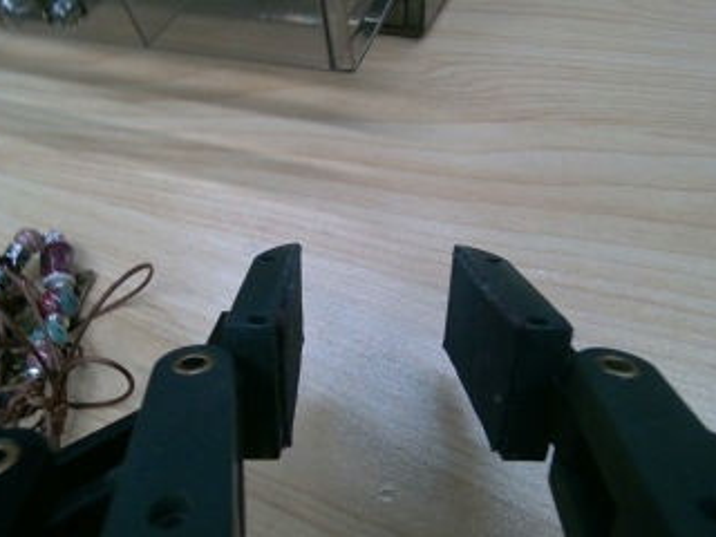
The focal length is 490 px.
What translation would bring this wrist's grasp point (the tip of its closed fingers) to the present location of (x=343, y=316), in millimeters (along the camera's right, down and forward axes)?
(-8, 7, 19)

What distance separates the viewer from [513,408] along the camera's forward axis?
74 millimetres

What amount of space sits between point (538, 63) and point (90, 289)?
18.3 centimetres

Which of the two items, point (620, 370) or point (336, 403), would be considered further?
point (336, 403)

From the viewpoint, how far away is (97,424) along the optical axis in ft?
0.387

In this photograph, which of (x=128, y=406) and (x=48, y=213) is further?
(x=48, y=213)

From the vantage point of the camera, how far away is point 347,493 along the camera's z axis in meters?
0.106

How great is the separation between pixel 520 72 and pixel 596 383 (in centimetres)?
16.2

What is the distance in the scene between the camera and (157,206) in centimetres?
16.2

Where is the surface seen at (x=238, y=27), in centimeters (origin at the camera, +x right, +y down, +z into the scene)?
(-3.7, -7.4, 14.8)

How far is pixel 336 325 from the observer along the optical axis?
131 mm

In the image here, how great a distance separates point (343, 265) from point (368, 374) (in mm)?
35

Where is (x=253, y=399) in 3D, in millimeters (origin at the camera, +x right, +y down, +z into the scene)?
(-15, 19, 71)

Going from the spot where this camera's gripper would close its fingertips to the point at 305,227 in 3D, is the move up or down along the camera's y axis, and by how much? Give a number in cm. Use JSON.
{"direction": "up", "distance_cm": 1.9}

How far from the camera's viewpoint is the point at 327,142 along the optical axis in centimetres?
17.6

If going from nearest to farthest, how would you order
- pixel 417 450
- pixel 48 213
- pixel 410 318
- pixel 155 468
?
1. pixel 155 468
2. pixel 417 450
3. pixel 410 318
4. pixel 48 213

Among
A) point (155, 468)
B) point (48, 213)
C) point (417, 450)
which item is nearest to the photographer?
point (155, 468)

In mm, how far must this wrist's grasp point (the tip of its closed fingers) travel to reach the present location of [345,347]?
21

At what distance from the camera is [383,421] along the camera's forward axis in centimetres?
11.5

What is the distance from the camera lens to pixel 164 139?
0.601 ft

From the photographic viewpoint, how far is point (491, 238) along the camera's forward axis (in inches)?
5.71

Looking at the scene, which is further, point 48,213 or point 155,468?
point 48,213

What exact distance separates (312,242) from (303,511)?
0.075 m

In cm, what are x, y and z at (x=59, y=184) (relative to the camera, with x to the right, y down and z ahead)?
(-10.9, -3.1, 17.2)

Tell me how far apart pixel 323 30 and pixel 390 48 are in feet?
0.265

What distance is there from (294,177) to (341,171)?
16mm

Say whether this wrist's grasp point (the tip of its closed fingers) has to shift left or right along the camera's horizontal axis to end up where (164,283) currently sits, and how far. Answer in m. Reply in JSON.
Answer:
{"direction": "left", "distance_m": 0.062}
